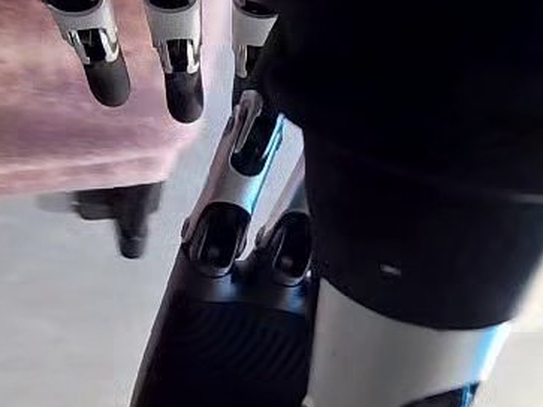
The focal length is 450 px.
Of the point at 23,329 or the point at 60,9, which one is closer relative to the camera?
the point at 60,9

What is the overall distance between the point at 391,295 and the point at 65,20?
11.4 centimetres

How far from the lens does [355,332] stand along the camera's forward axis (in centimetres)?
7.8

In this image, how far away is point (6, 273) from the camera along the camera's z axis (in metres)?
0.35

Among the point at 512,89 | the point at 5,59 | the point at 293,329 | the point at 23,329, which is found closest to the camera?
the point at 512,89

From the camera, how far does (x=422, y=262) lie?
7.0 cm

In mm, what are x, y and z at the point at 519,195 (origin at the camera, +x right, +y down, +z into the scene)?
(33, -1, 60)

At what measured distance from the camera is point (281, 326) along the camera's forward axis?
0.358 ft

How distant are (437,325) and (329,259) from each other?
19 millimetres

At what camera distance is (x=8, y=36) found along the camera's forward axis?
0.568 feet

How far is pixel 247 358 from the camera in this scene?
0.352ft

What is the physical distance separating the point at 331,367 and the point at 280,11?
0.06 metres

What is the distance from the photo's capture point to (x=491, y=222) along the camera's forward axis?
0.207 feet

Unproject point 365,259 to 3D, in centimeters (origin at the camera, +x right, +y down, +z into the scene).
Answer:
(1.5, 0.9, 7.4)

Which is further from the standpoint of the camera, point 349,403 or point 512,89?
point 349,403

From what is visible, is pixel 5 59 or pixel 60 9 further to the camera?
pixel 5 59

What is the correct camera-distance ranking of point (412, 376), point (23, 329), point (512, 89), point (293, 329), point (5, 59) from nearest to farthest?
point (512, 89) → point (412, 376) → point (293, 329) → point (5, 59) → point (23, 329)

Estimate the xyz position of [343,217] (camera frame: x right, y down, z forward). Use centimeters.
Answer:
(1.2, 0.2, 7.3)

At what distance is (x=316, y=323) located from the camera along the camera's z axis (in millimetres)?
90

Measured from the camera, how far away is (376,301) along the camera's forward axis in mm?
75
